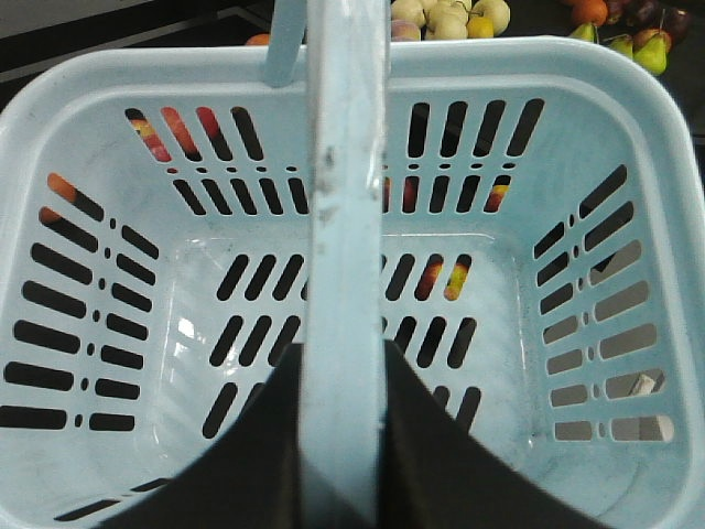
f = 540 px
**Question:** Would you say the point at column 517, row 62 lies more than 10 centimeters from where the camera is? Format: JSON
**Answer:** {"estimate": true}

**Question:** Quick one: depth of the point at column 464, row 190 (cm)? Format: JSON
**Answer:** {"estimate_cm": 33.3}

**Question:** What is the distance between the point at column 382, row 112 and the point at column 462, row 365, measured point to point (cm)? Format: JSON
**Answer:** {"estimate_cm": 25.2}

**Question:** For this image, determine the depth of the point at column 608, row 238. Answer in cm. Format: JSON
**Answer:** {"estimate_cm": 24.8}

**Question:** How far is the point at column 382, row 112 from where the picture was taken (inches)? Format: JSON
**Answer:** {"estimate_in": 4.0}

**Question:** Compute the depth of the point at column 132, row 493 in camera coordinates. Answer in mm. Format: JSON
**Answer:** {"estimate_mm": 261}

